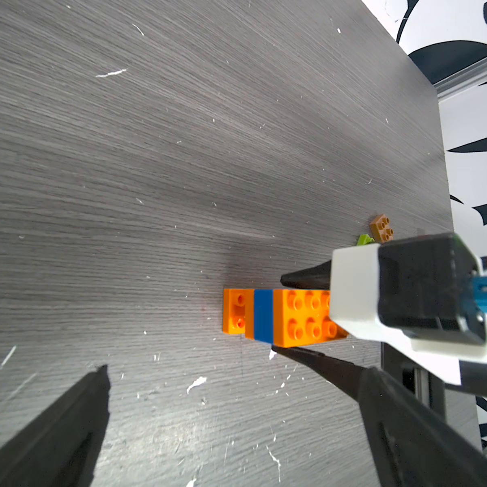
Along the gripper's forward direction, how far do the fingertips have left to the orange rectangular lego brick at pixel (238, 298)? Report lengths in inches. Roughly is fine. The forward offset of the orange rectangular lego brick at pixel (238, 298) from the gripper's fingertips along the gripper's axis is 4 in.
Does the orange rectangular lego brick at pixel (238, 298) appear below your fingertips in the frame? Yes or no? No.
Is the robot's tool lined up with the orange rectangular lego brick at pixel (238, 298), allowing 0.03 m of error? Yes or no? no
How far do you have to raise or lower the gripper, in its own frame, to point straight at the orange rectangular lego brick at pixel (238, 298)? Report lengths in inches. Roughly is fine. For the arm to point straight at the orange rectangular lego brick at pixel (238, 298), its up/down shift in the tool frame is 2 in down.
